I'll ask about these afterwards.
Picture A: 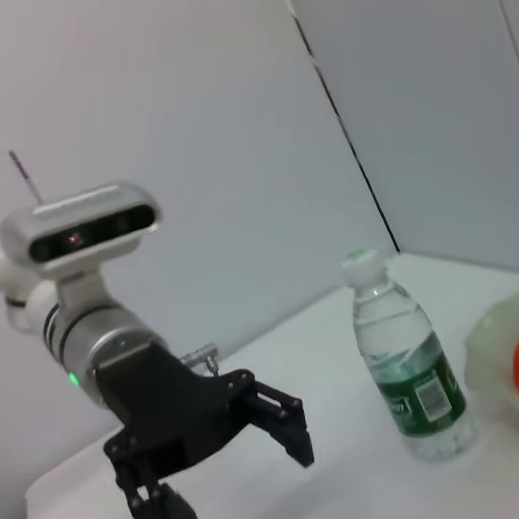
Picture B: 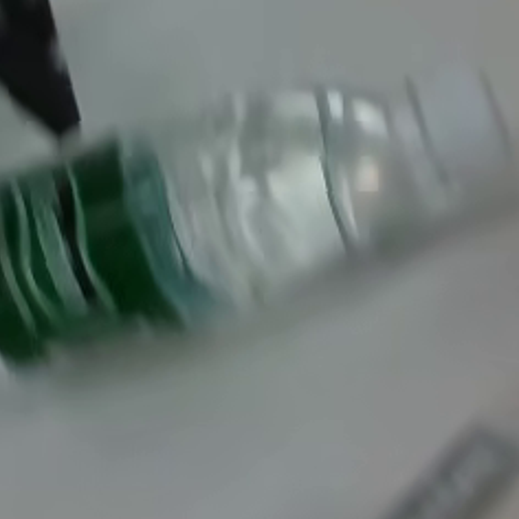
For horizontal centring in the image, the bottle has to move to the right.
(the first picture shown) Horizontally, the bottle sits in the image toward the right.
